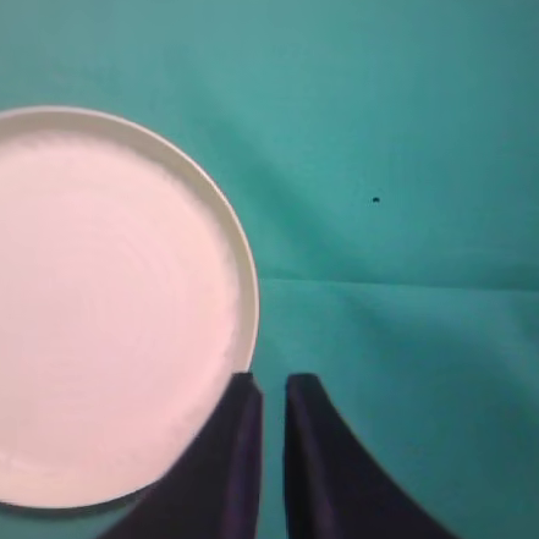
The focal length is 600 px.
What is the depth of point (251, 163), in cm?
32.5
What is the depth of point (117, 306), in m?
0.32
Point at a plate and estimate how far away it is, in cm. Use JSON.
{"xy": [66, 309], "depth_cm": 31.3}
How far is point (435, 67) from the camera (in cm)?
33.2
